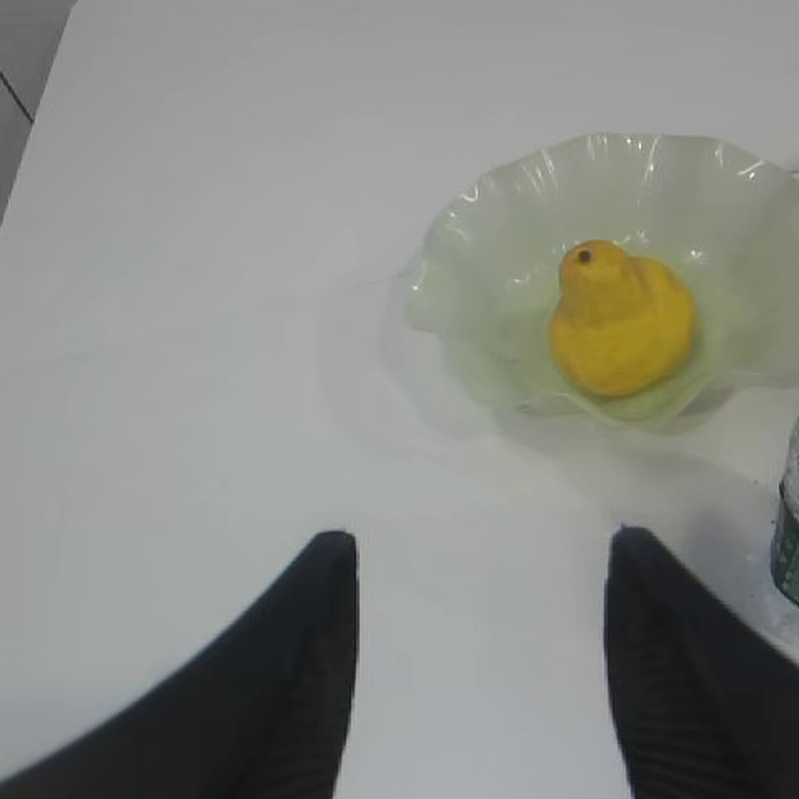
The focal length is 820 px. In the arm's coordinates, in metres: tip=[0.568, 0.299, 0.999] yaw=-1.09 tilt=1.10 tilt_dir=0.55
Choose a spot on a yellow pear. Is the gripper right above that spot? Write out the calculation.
Yellow pear: at (621, 325)
Where the gripper would land: below the picture
Error right in the picture ≈ 0.047 m
Error up in the picture ≈ 0.221 m
Picture right, in the arm's axes = (cos(yaw), sin(yaw)) = (cos(-1.09), sin(-1.09)) = (0.462, -0.887)
Picture up, in the arm's axes = (-sin(yaw), cos(yaw)) = (0.887, 0.462)
Move = error right × picture right + error up × picture up = 0.047 × (0.462, -0.887) + 0.221 × (0.887, 0.462) = (0.218, 0.060) m
Goal = tip + move = (0.568, 0.299) + (0.218, 0.060) = (0.786, 0.359) m
Distance to move = √(0.218² + 0.060²) = 0.226 m
Lined up (within 0.02 m)? 0.226 ≥ 0.02, so no
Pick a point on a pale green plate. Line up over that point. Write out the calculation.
Pale green plate: at (694, 203)
Where the gripper would land: below the picture
Error right in the picture ≈ 0.102 m
Error up in the picture ≈ 0.339 m
Picture right, in the arm's axes = (cos(yaw), sin(yaw)) = (cos(-1.09), sin(-1.09)) = (0.462, -0.887)
Picture up, in the arm's axes = (-sin(yaw), cos(yaw)) = (0.887, 0.462)
Move = error right × picture right + error up × picture up = 0.102 × (0.462, -0.887) + 0.339 × (0.887, 0.462) = (0.348, 0.066) m
Goal = tip + move = (0.568, 0.299) + (0.348, 0.066) = (0.916, 0.365) m
Distance to move = √(0.348² + 0.066²) = 0.354 m
Lined up before the move (within 0.02 m)? 0.354 ≥ 0.02, so no
